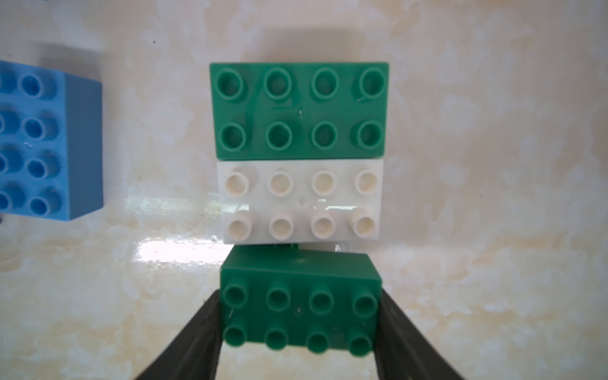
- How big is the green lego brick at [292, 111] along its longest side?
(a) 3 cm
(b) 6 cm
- b
